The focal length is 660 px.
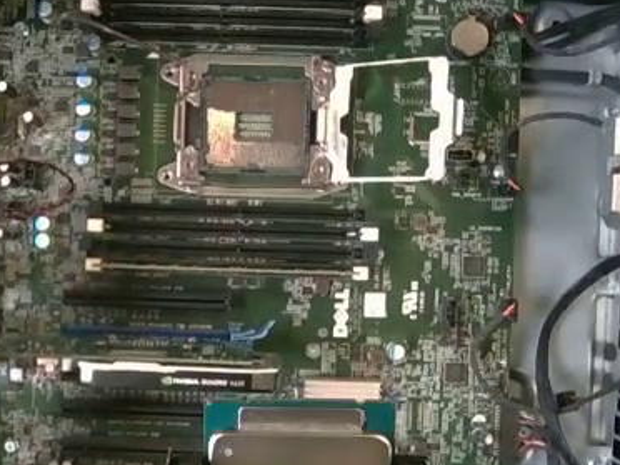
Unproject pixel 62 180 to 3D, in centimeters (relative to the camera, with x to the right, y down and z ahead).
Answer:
(-13.4, -2.8, 34.9)

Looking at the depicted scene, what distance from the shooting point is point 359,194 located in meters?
0.364

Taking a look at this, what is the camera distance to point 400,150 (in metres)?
0.368

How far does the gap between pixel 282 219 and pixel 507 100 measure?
0.455ft

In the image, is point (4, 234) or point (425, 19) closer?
point (4, 234)

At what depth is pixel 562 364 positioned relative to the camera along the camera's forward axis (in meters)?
0.387

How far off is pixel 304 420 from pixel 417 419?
8.82 inches

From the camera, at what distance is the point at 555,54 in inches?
15.45

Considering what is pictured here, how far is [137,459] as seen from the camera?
34.5 centimetres

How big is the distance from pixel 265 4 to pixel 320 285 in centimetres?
15.5

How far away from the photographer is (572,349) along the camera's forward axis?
38.8 cm

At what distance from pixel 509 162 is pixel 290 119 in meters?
0.121

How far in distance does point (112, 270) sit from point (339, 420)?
0.222 metres

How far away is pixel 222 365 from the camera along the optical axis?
285mm

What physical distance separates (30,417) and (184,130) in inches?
7.03

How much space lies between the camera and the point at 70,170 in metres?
0.350

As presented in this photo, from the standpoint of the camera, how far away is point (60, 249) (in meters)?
0.348

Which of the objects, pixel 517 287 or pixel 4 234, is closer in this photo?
pixel 4 234

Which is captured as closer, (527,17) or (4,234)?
(4,234)

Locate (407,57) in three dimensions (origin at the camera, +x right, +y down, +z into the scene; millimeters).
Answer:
(52, -94, 370)

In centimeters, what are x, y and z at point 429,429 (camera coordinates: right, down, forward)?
(6.5, 10.8, 36.3)
